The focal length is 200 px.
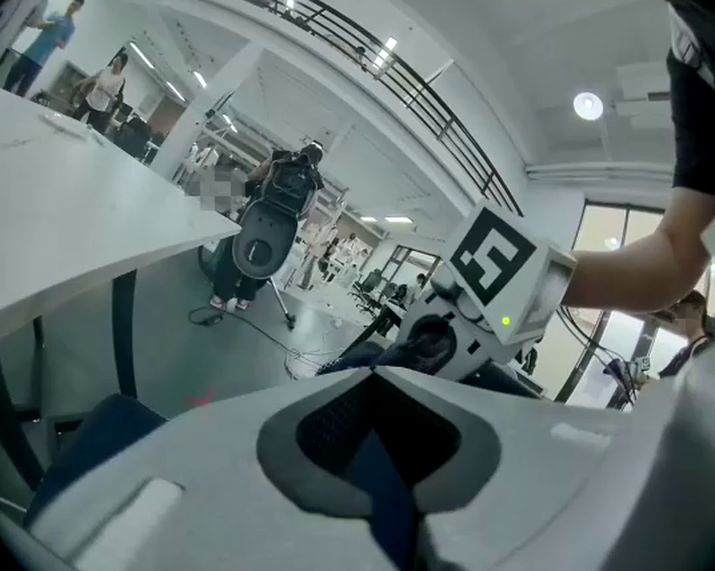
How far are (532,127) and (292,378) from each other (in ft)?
20.132

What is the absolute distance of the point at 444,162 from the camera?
2382 mm

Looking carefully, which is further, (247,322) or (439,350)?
(247,322)

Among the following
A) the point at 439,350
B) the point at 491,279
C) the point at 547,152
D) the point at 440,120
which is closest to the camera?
the point at 491,279

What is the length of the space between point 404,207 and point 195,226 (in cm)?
475.5

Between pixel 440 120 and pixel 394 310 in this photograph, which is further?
pixel 440 120

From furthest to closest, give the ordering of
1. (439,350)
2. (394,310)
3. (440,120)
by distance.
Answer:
(440,120)
(394,310)
(439,350)

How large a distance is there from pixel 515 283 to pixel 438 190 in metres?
3.169

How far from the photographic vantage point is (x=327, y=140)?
11.381 feet

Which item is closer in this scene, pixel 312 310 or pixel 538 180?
pixel 312 310

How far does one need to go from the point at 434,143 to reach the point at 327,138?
2.201m

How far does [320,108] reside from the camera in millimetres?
2493

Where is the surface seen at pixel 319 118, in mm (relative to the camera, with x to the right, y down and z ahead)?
(-717, -2873, 2812)

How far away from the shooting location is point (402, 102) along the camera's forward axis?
219.1 centimetres

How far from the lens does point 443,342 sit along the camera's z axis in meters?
0.204

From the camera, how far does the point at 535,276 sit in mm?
90

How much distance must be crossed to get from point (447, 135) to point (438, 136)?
0.216 meters

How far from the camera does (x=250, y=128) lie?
2.192 m

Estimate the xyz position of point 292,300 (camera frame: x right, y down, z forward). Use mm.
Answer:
(-812, 197, 2491)

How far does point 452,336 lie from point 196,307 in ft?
5.315

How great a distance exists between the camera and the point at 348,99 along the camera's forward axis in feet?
6.128

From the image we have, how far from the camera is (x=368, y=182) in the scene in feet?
13.727

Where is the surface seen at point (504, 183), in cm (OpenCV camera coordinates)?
(289.1, -199.7, 306.8)
